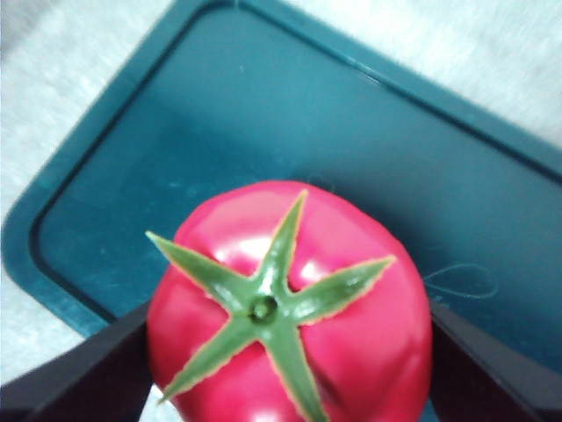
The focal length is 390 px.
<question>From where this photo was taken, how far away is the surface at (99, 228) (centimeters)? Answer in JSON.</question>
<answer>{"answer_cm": 16.3}</answer>
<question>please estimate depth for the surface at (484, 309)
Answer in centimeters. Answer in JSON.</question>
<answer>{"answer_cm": 14.8}</answer>
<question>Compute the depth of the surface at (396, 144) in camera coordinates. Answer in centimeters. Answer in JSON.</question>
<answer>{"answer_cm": 16.3}</answer>
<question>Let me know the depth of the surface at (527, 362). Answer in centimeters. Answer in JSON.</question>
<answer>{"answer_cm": 8.0}</answer>
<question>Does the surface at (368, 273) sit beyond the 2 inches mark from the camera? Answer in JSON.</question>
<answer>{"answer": true}</answer>
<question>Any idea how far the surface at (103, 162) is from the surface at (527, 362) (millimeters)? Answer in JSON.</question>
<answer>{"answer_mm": 163}</answer>
